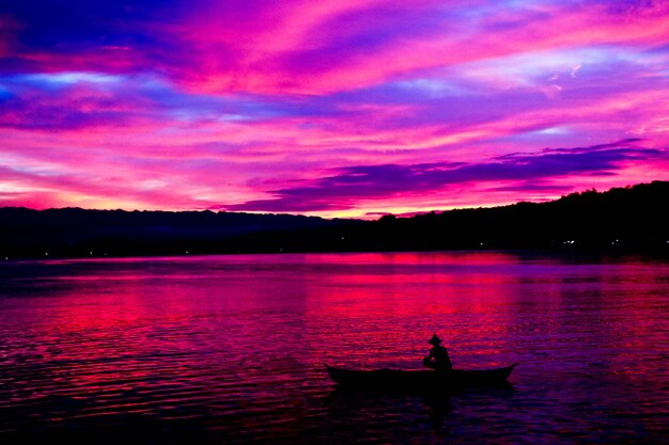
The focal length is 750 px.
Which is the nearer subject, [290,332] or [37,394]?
[37,394]

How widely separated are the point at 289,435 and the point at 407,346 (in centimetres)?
2315

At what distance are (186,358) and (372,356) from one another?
10853 millimetres

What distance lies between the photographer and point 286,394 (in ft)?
107

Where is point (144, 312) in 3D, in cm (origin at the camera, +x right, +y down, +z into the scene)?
(-1947, 922, 7725)

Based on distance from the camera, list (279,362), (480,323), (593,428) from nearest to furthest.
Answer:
(593,428), (279,362), (480,323)

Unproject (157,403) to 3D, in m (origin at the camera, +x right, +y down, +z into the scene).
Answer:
(-7.31, 7.51, 31.09)

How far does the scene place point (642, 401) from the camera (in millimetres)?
30109

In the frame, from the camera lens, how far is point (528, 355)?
141 ft

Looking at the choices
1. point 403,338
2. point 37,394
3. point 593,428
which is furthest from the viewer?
point 403,338

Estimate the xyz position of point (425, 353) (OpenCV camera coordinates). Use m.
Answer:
(5.40, 7.76, 44.44)

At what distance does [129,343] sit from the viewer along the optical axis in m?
51.6

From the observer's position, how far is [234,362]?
42062 mm

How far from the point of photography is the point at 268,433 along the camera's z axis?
26.1 m

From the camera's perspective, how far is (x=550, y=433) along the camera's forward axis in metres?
25.5

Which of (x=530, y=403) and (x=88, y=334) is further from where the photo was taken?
(x=88, y=334)

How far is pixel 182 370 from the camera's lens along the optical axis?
3938cm

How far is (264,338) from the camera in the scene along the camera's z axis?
174ft

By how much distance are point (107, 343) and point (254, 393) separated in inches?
876

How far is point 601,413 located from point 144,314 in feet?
179

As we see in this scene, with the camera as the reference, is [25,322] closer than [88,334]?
No

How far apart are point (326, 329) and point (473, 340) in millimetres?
13298

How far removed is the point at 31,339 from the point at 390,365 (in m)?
28.5
